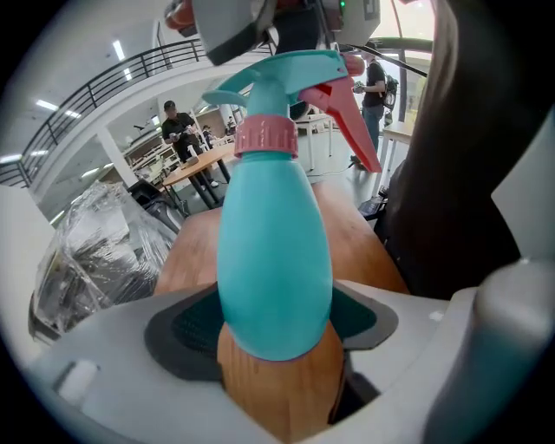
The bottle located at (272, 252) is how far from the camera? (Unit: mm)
53mm from the camera.

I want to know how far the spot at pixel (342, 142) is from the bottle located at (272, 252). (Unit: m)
That's roughly 3.856m.

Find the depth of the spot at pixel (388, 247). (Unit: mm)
That's 246mm.

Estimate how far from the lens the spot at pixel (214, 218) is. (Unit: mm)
That's 435mm.

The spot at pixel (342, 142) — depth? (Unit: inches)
114.6in or so.

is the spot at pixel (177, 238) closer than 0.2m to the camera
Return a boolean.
false

